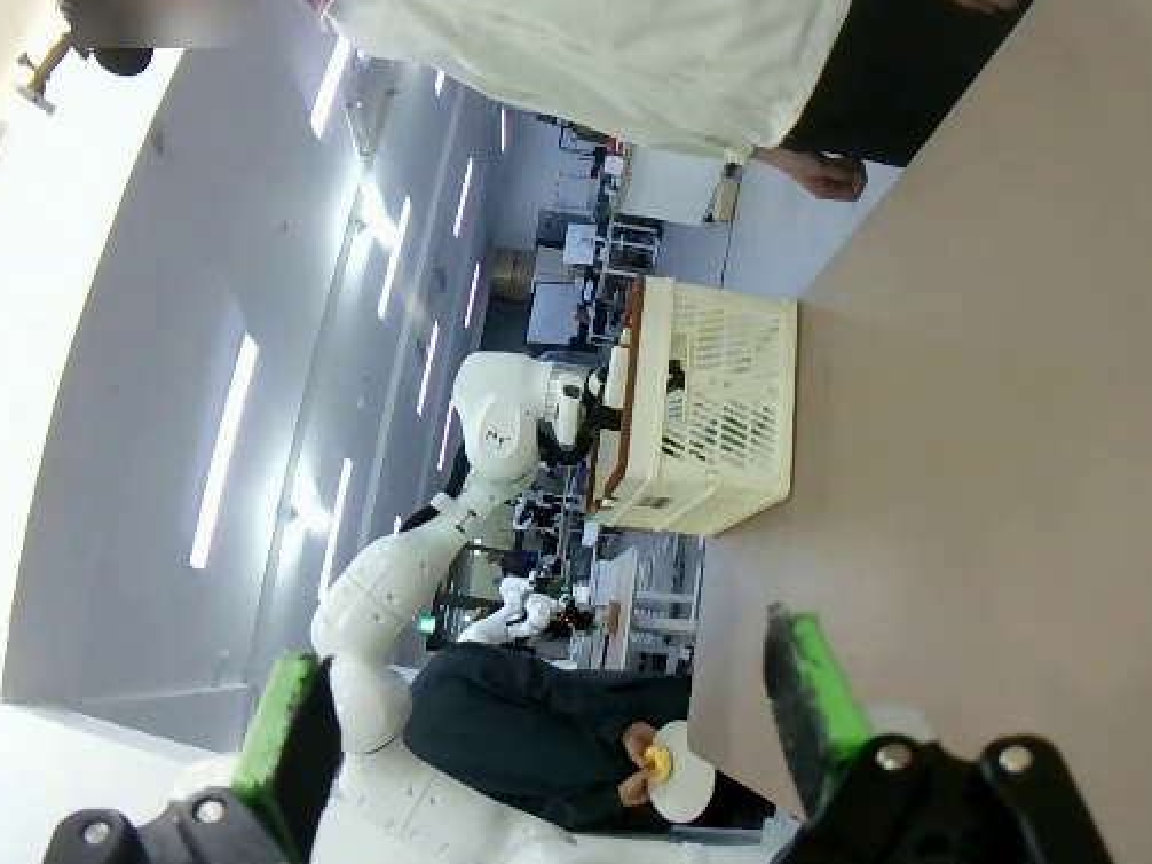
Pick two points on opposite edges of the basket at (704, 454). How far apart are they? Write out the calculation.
Actual span ≈ 19.5 cm
Edges: (628, 400), (791, 429)
Span in the image = √((791 − 628)² + (429 − 400)²) = 166 px
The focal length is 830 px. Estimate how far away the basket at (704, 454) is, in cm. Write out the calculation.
Distance from the camera = focal length × actual span / span in the image = 830 × 19.5 / 166 = 97.5 cm
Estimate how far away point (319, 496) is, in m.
4.626
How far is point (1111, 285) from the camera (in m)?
0.387
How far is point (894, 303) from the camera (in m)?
0.705
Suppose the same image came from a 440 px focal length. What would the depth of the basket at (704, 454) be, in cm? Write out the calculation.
Distance from the camera = focal length × actual span / span in the image = 440 × 19.5 / 166 = 51.7 cm
